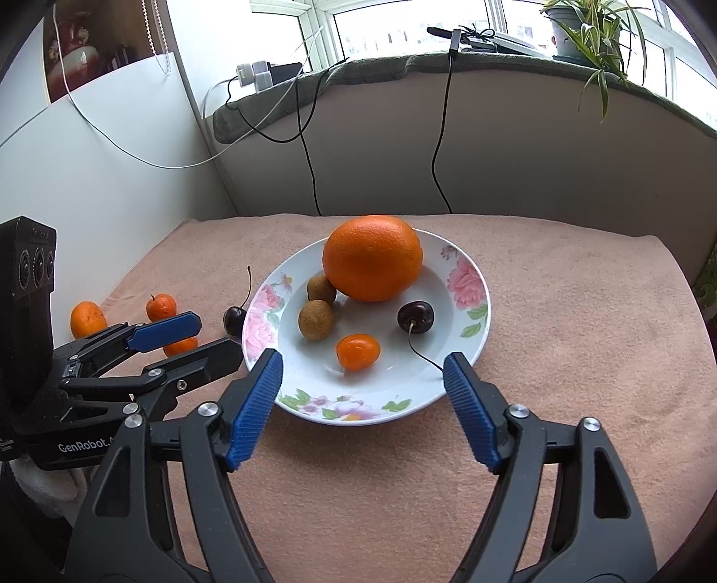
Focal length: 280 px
Which is more close to camera, the surface at (396, 442) or the surface at (281, 253)?
the surface at (396, 442)
How far is the surface at (308, 449) from me, looking through this camera?
0.147 m
The surface at (407, 321) is how far from the camera?
0.185 m
Depth check: which is nearer the camera, the surface at (269, 380) or the surface at (460, 472)?
the surface at (269, 380)
How far away does the surface at (261, 322) sit from the point where this was shot?
0.203 m
Report the point-to-point distance between the surface at (396, 442) and the surface at (308, 449).
0.055 m
Distance between the surface at (460, 472) and the surface at (261, 322) please
0.173 m
